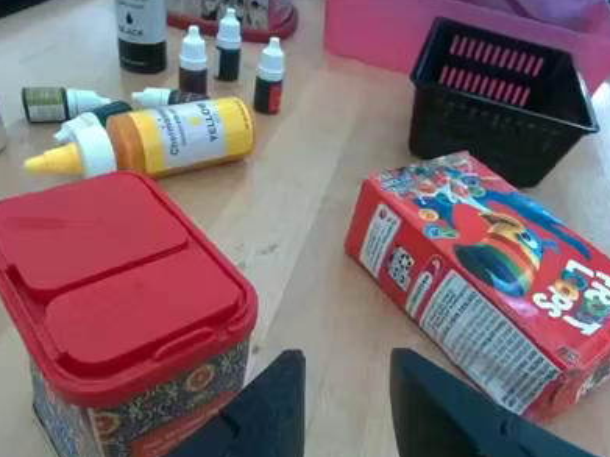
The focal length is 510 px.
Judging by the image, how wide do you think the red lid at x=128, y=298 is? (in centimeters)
4.8 cm.
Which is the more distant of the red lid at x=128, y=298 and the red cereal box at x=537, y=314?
The red cereal box.
